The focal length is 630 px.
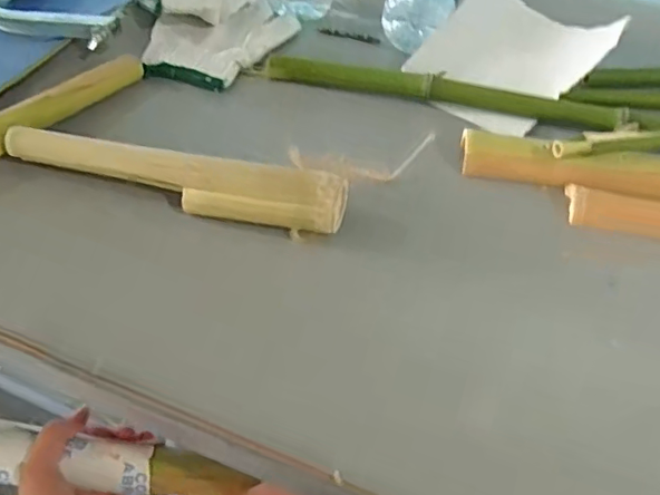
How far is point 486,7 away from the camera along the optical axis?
0.554 metres

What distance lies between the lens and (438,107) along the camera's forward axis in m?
0.517

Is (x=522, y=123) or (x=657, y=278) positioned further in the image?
(x=522, y=123)

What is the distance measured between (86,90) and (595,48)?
16.35 inches

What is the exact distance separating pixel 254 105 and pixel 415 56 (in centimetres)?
14.5

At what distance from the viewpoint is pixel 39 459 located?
1.483 feet

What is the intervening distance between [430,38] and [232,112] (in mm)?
186

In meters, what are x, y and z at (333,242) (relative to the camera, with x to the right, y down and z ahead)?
(0.003, -0.004, 0.467)

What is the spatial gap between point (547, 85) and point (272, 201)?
0.273 meters

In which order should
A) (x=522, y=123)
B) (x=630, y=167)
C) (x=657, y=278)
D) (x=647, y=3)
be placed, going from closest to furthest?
(x=657, y=278) < (x=630, y=167) < (x=522, y=123) < (x=647, y=3)

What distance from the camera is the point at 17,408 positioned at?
53.9 cm

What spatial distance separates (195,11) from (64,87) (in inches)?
5.52

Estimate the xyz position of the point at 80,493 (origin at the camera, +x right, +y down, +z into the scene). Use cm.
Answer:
(-18.4, 18.1, 47.4)

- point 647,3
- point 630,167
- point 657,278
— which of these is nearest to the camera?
point 657,278

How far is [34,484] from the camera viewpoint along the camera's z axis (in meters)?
0.440

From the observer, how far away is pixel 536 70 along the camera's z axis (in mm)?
526

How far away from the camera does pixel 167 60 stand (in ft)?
1.720

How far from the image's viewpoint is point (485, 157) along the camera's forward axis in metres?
0.455

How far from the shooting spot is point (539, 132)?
0.510 meters

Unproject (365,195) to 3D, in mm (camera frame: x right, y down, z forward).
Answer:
(26, -39, 460)

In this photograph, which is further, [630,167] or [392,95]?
[392,95]

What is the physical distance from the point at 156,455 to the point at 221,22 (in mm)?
374

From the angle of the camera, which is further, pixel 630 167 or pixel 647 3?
pixel 647 3
